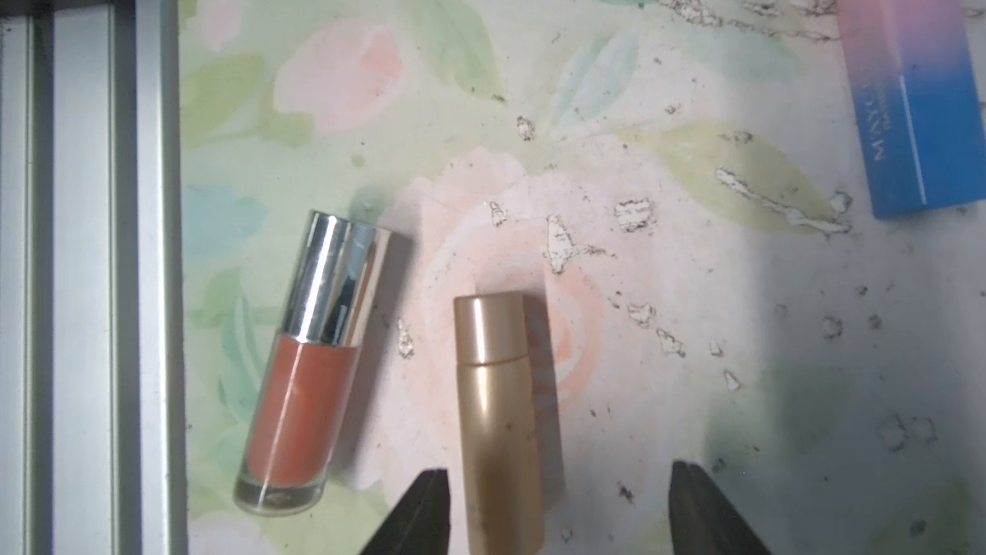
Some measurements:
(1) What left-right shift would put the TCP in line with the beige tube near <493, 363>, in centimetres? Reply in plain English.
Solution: I need to move sideways to line up with the beige tube near <493, 363>, and the move is 1.5 cm left.
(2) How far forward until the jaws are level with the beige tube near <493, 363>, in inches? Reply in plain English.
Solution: Moving straight along its axis, the tool tip reaches the level of the beige tube near <493, 363> after 0.9 in.
